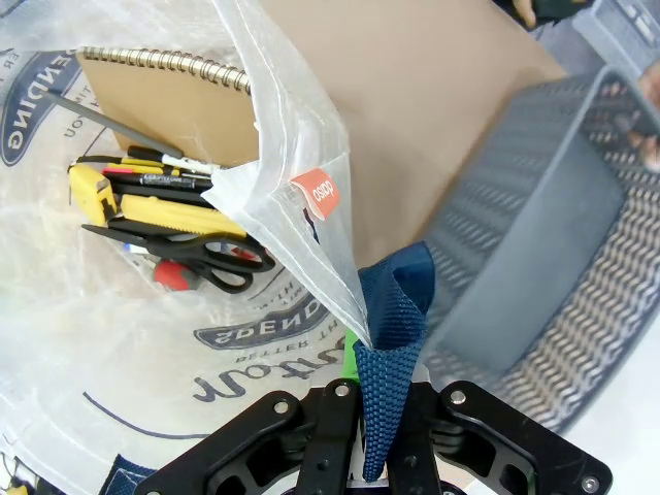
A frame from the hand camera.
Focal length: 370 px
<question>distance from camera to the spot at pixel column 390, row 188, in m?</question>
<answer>~0.364 metres</answer>
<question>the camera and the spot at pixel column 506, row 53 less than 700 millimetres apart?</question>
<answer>yes</answer>
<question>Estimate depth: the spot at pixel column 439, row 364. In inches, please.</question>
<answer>~16.1 inches</answer>
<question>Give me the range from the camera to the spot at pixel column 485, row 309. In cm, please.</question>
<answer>~40.4 centimetres</answer>
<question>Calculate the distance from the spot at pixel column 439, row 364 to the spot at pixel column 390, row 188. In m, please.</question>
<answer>~0.210 metres</answer>
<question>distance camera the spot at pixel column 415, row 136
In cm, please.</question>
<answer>~35.2 centimetres</answer>
